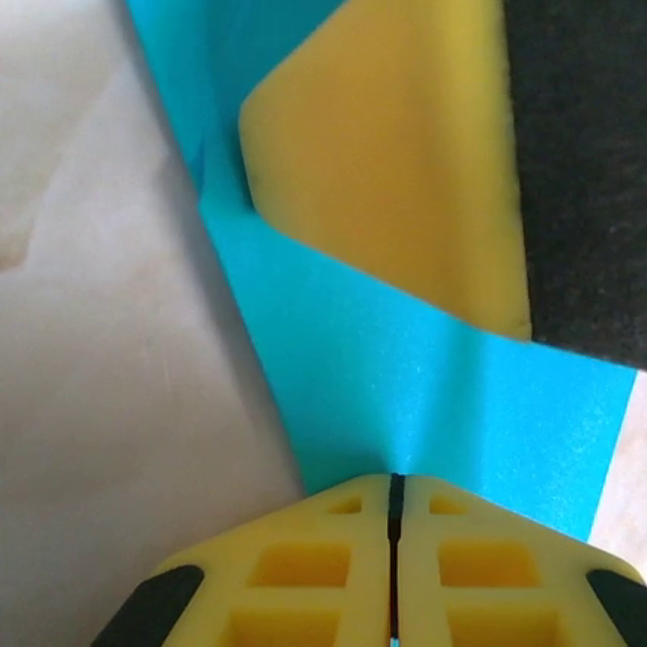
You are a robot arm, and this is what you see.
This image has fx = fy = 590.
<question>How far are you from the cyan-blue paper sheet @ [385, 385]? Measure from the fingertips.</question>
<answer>roughly 2 cm</answer>
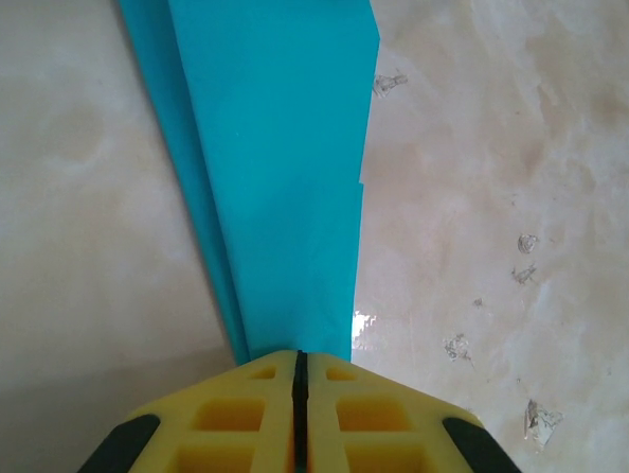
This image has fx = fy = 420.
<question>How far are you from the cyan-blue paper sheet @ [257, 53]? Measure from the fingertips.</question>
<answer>roughly 7 cm</answer>
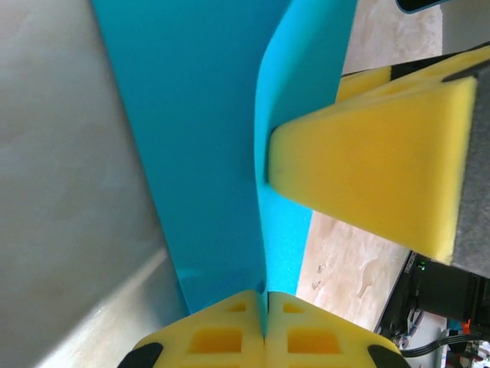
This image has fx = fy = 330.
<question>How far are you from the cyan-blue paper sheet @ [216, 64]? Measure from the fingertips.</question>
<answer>roughly 7 cm</answer>
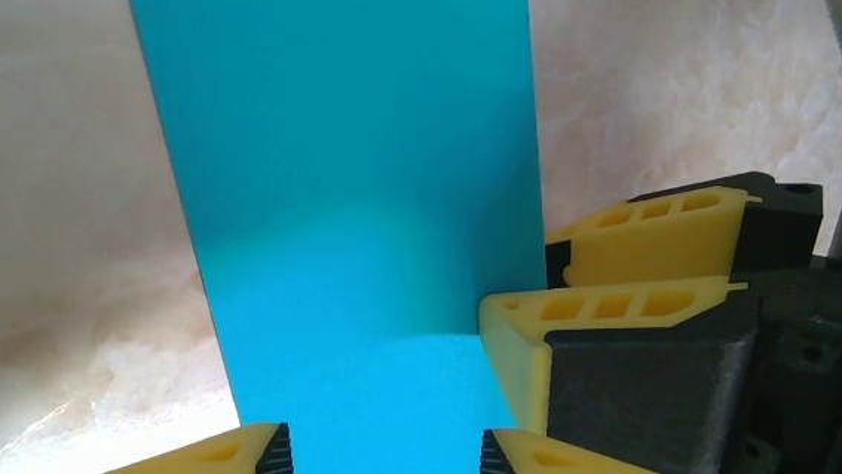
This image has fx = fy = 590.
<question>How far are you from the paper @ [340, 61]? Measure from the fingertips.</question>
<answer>roughly 8 cm</answer>
